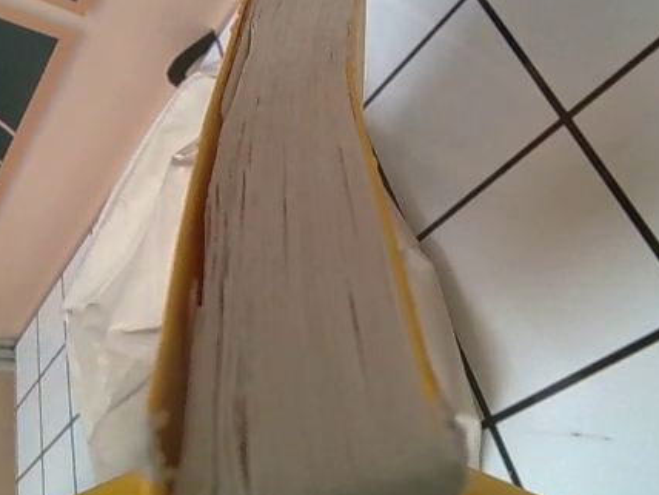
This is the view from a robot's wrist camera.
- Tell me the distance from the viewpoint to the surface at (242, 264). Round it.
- 6 cm
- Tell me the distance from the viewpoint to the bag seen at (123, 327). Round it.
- 49 cm
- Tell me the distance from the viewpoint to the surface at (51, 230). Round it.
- 75 cm
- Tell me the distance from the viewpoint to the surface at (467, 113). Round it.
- 32 cm
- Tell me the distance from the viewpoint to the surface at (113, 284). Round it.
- 52 cm
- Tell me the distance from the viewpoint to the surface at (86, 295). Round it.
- 54 cm
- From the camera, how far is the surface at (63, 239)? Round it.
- 77 cm
